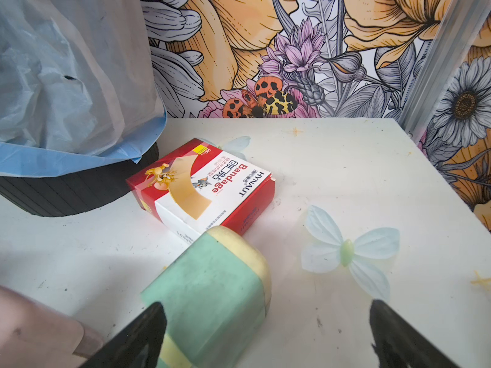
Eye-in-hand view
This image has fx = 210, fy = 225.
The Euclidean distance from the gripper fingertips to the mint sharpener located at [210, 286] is 3.7 cm.
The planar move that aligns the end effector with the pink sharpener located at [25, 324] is 12.8 cm to the left and 1.9 cm down.
